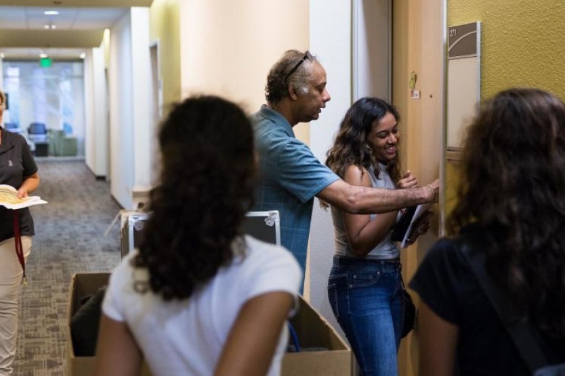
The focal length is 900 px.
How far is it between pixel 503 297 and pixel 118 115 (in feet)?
41.6

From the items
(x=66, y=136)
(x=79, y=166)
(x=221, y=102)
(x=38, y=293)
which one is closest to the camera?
(x=221, y=102)

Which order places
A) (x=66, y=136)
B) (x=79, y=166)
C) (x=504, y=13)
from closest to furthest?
(x=504, y=13) → (x=79, y=166) → (x=66, y=136)

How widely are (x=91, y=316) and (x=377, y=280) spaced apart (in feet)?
4.17

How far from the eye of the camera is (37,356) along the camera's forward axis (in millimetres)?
5091

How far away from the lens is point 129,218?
227 cm

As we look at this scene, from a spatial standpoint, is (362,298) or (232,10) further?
(232,10)

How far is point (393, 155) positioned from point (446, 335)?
159 cm

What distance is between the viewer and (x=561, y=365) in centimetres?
143

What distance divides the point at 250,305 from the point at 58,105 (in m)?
27.8

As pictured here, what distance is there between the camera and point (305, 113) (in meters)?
2.76

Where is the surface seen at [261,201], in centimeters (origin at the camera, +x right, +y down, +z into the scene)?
(-6, 4, 267)

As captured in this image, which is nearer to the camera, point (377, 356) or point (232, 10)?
point (377, 356)

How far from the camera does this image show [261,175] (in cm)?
142

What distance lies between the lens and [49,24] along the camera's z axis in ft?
47.2

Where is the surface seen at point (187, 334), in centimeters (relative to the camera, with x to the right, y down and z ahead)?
(-14, 22, 132)

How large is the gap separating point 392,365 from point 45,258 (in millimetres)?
5950

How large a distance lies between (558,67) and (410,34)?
1.26 m

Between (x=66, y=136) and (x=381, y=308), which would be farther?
(x=66, y=136)

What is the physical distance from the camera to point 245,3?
5199 mm

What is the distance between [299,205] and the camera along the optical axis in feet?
8.74

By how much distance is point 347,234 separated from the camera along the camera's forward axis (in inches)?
114

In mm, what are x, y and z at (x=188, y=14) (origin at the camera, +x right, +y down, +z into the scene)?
(-756, -1400, 7237)
